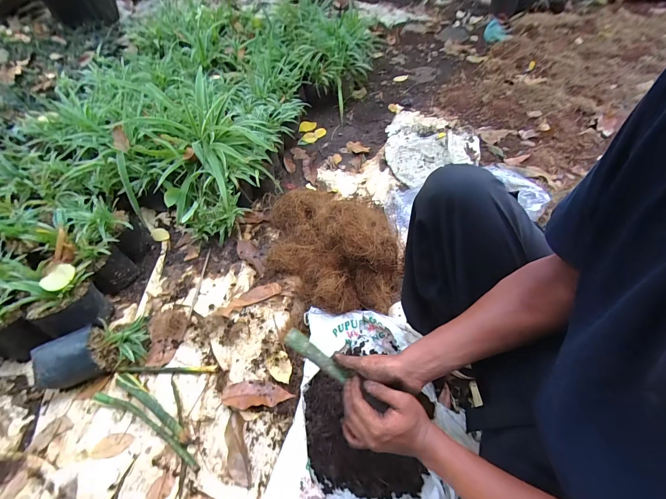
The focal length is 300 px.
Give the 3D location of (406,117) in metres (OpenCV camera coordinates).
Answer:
(0.331, -0.597, 1.360)

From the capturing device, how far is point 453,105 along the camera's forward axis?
140.0 centimetres

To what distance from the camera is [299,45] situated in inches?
53.54

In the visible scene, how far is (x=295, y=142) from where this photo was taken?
131.9 centimetres

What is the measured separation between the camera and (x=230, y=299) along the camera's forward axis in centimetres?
85.7

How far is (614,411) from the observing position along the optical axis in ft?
0.772

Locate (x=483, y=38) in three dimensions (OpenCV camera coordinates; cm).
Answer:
(95.0, -133.5, 189.8)

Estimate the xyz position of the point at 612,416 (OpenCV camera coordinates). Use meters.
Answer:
(0.221, 0.132, 0.237)

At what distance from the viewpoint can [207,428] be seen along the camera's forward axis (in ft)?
2.100

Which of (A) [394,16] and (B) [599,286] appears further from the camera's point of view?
(A) [394,16]

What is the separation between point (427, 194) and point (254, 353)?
1.825ft

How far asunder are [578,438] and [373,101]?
1.528 meters

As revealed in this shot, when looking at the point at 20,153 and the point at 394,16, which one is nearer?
the point at 20,153

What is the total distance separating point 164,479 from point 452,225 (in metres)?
0.709

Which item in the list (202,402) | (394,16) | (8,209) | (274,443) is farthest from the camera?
(394,16)

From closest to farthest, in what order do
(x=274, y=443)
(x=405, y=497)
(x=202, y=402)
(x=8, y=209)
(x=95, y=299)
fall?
(x=405, y=497) < (x=274, y=443) < (x=202, y=402) < (x=95, y=299) < (x=8, y=209)

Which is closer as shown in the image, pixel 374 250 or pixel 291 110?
pixel 374 250

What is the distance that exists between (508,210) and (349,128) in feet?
3.580

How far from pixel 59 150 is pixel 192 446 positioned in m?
1.071

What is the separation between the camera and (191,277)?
0.916 m

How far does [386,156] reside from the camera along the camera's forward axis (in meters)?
1.162

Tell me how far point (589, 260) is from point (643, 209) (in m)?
0.076

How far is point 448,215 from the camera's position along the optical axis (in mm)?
422
